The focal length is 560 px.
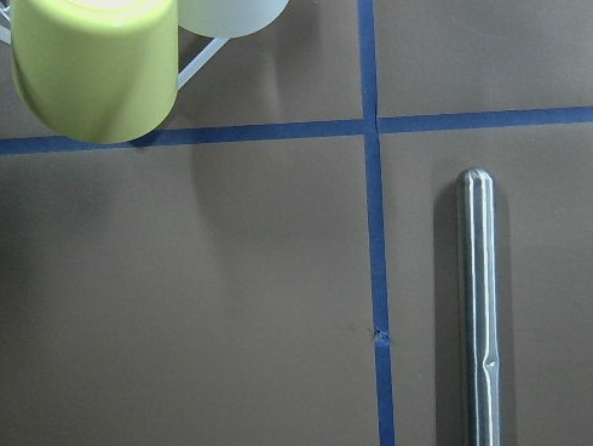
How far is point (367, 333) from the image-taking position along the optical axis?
13.91 inches

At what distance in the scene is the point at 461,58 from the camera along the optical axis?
1.142ft

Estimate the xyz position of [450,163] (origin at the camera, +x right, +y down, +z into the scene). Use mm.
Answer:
(97, -38, 349)

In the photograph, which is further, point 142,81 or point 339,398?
point 339,398

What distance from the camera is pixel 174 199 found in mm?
361

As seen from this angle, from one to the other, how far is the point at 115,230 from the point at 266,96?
0.128 m

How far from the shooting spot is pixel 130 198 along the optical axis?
0.363 m

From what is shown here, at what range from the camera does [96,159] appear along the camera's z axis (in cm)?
36.5

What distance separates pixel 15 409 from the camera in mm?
369

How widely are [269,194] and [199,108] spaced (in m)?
0.069

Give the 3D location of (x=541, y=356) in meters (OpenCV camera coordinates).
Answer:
(0.155, 0.085, 0.346)

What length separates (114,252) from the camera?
36.4 centimetres

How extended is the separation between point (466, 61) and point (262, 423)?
10.33 inches

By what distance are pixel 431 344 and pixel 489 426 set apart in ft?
0.193

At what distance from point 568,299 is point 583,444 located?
3.68 inches

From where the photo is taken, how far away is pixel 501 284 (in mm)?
347

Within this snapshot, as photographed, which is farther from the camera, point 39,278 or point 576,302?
point 39,278

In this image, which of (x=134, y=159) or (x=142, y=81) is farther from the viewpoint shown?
(x=134, y=159)

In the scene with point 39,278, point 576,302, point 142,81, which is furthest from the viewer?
point 39,278

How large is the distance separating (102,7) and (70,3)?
1.0 cm

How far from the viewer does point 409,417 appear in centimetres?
35.2

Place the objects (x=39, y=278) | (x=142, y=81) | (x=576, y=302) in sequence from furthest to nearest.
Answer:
(x=39, y=278) > (x=576, y=302) > (x=142, y=81)

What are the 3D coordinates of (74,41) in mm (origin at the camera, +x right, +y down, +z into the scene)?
(-80, -66, 212)
